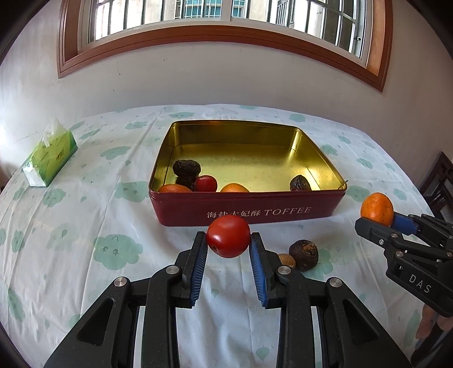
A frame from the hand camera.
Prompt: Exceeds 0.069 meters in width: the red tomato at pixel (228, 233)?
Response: No.

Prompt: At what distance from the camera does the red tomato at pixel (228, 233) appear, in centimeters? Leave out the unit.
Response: 11.0

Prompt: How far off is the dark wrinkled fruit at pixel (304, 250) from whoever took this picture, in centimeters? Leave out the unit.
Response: 15.4

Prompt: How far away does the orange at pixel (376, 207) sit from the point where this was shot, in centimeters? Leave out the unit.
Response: 11.9

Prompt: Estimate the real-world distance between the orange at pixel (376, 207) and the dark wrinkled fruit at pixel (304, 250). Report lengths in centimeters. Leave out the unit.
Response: 8.5

